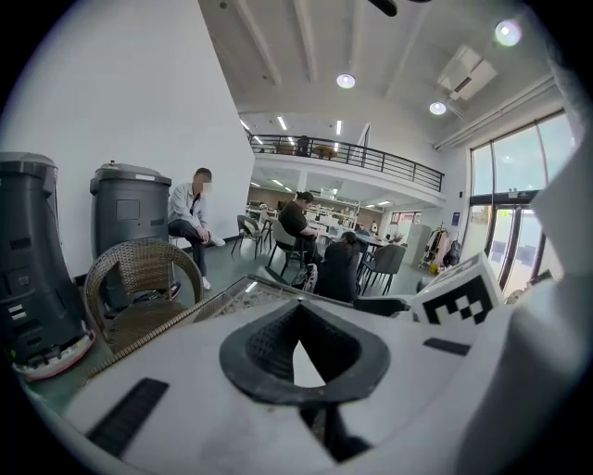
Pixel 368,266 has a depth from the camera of 5.6 feet.
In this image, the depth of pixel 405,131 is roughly 11.9 feet.
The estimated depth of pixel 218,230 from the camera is 7.3 feet.
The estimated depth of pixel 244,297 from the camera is 1.3 feet.
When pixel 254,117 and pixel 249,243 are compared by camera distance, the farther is pixel 254,117.
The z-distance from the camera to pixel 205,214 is 4.6 feet.
